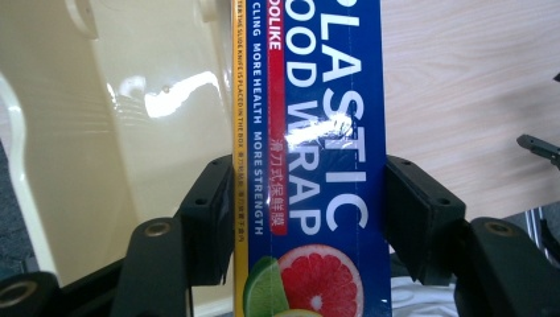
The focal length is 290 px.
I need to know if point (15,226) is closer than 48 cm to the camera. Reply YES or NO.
NO

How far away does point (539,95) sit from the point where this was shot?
That's 44.0 cm.

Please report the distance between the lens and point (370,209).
9.4 cm from the camera.

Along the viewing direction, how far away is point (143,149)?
Estimated at 35.1 cm.

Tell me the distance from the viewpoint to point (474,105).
Estimated at 42.3 cm.

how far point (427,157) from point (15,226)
The distance is about 122.1 cm.

